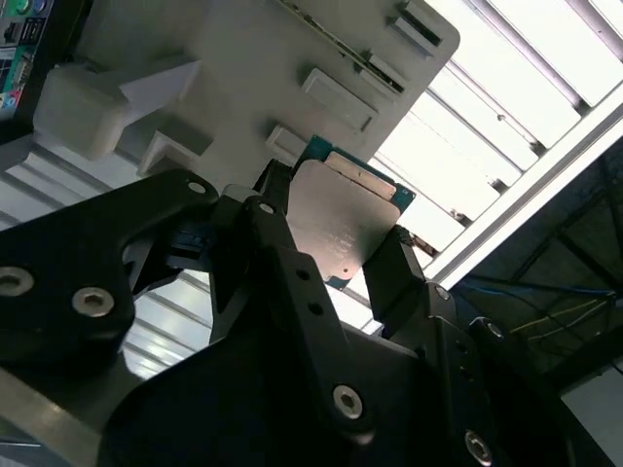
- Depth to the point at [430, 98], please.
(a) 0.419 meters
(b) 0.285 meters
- (b)
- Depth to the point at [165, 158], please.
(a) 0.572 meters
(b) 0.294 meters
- (b)
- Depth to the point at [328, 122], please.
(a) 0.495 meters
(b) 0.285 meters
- (b)
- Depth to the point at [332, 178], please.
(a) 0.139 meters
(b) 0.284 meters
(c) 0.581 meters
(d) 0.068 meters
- (a)
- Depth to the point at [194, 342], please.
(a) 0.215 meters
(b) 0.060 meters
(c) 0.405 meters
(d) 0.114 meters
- (c)
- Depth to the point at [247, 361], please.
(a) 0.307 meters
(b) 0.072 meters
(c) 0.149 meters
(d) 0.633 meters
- (b)
